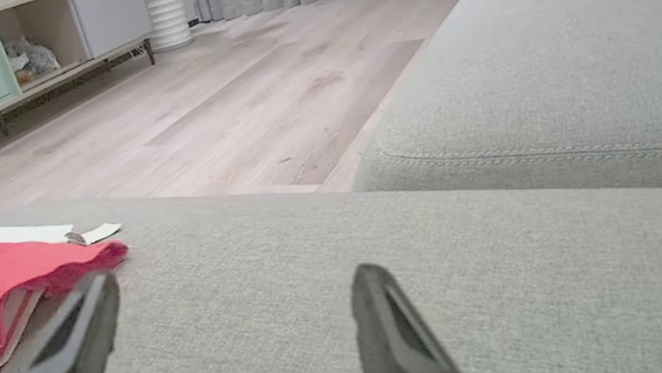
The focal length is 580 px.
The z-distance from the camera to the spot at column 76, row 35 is 2.517 meters.
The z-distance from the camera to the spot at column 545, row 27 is 0.705 meters.
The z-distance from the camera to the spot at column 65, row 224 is 0.436 meters.
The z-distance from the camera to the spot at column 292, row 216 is 0.376 meters.
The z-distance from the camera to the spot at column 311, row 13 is 3.371 meters.
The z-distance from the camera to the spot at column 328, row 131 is 1.589 meters.
